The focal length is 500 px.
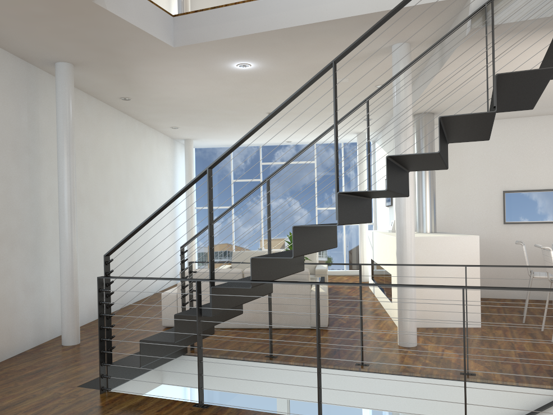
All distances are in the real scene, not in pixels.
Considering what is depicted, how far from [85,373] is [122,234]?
112 inches

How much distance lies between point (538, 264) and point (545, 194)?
2.81 feet

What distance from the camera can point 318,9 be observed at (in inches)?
139

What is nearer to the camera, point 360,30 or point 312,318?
point 360,30

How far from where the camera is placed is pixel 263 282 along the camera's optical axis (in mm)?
2587

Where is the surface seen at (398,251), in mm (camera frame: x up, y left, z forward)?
(-355, -972, 3972)

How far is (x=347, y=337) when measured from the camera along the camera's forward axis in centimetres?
426

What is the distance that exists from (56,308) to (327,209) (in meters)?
5.54

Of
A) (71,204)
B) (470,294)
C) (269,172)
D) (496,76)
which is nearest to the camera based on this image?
(496,76)

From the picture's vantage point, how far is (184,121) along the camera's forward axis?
6.81 m

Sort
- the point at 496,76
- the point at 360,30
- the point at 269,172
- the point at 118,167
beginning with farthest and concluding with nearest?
the point at 269,172 > the point at 118,167 > the point at 360,30 > the point at 496,76

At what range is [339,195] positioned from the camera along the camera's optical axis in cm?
256

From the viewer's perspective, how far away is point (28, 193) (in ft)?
13.6

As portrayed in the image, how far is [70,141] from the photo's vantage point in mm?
4246

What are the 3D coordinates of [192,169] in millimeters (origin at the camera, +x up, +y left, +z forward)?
(636, 1398, 8328)

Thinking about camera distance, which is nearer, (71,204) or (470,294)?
(71,204)

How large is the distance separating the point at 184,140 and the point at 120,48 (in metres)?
4.43

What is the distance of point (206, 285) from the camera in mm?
4735

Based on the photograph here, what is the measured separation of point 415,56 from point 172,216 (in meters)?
5.00

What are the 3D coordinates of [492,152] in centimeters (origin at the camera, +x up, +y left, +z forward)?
(68, -266, 618)

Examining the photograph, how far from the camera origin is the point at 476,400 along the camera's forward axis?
3.11 m

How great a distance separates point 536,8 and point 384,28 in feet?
3.32
